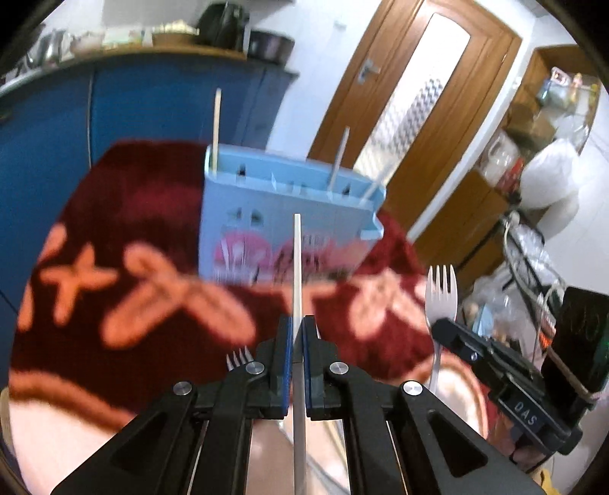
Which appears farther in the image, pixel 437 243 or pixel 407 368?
pixel 437 243

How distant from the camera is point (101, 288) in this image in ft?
0.523

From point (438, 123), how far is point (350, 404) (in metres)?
1.546

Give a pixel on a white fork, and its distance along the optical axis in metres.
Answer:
[442,289], 0.145 metres

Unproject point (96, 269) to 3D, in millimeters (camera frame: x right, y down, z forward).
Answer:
(-201, 9, 169)

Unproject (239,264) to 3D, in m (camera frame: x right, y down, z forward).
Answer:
(-0.055, 0.004, 0.215)

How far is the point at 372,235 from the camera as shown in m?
0.245

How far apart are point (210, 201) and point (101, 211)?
0.188 m

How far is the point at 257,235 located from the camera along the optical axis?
19.4cm

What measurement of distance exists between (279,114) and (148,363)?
61.82 inches

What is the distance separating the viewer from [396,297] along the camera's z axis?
0.967 feet

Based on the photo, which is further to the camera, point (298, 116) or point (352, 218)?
point (298, 116)

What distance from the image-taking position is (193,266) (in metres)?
0.238

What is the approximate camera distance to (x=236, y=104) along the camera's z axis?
33.25 inches

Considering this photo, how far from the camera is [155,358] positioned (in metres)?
0.148

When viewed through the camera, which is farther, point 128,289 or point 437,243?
point 437,243

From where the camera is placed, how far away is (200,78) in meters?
0.545

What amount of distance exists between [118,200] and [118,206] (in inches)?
0.54

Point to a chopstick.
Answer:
[297,267]
